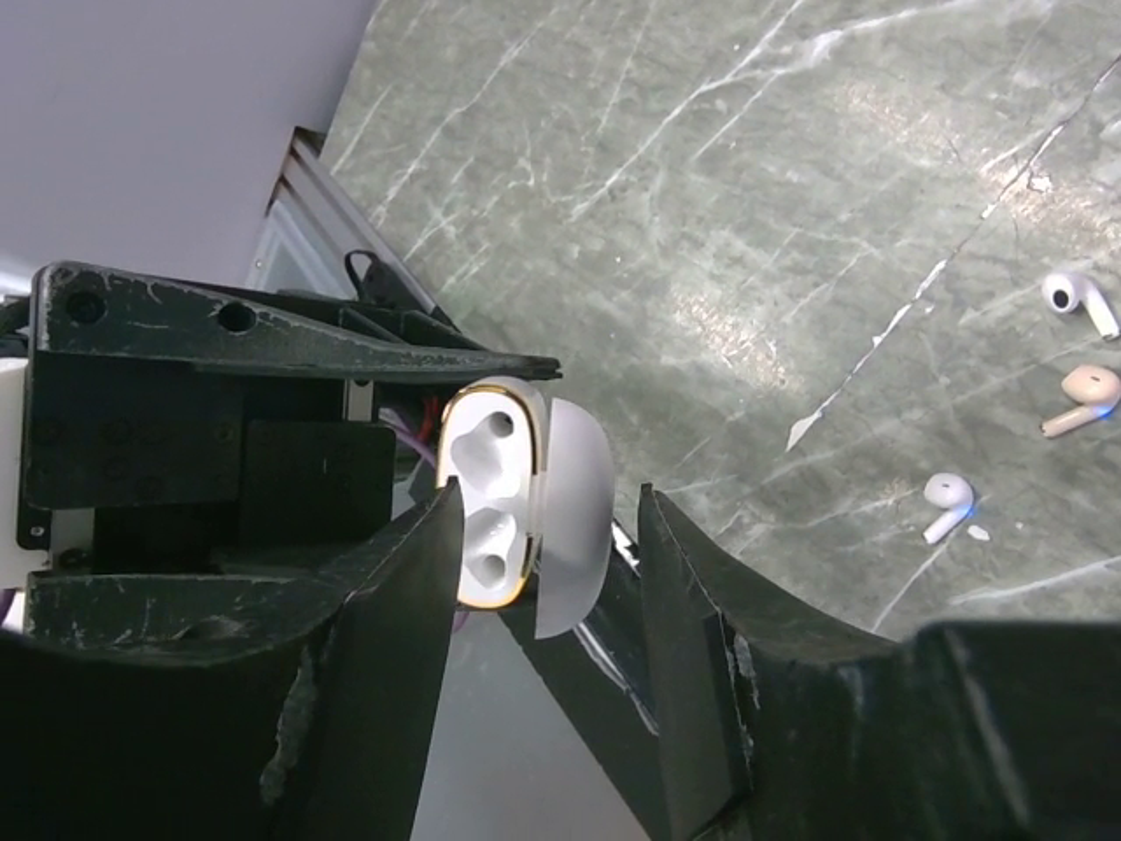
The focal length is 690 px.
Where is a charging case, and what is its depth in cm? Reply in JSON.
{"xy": [531, 463], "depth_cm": 15.2}
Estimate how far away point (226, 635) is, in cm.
7.0
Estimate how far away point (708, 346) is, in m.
0.367
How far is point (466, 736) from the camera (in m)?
0.494
